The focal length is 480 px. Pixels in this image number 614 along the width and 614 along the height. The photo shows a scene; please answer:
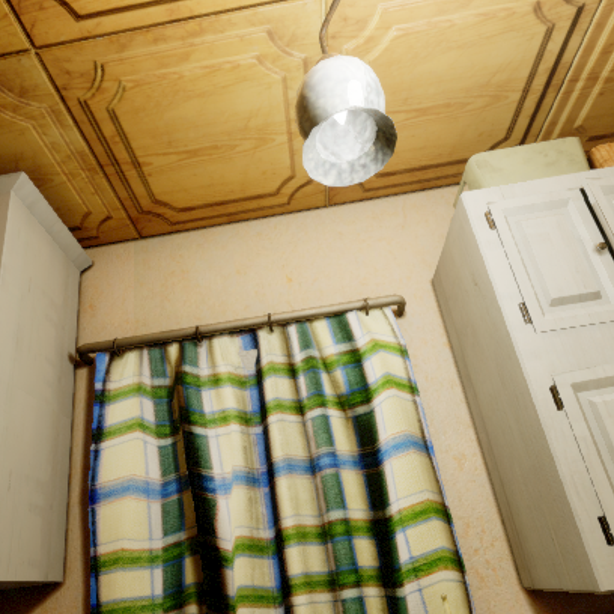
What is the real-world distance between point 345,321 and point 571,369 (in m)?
0.76

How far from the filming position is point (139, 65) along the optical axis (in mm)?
1542

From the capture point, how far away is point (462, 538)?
1.48 m

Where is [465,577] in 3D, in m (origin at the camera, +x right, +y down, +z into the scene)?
(0.47, 0.81, 1.36)

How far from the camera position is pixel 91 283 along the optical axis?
2059mm

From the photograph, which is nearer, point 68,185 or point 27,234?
point 27,234

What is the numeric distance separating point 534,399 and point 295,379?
786mm

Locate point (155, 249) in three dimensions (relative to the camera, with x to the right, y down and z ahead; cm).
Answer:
(-67, -24, 213)

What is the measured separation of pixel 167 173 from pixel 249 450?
1090 mm

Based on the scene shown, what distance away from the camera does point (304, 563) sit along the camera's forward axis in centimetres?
138

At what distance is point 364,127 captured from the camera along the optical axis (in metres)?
1.22

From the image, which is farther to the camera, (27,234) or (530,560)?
(27,234)

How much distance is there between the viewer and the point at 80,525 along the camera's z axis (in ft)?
5.04

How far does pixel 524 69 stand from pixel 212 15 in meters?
1.04

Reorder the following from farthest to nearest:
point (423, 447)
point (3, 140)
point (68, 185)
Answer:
point (68, 185) > point (3, 140) > point (423, 447)

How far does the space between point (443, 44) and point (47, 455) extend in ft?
6.02

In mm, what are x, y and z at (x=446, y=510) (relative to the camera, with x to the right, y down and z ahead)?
(434, 642, 1462)

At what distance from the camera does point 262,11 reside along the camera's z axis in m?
1.48

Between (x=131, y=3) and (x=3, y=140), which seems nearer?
(x=131, y=3)

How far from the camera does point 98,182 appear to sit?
73.8 inches

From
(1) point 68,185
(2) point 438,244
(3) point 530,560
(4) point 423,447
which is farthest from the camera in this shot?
(2) point 438,244

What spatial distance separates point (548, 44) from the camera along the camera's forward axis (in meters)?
1.74

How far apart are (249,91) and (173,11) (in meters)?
0.32
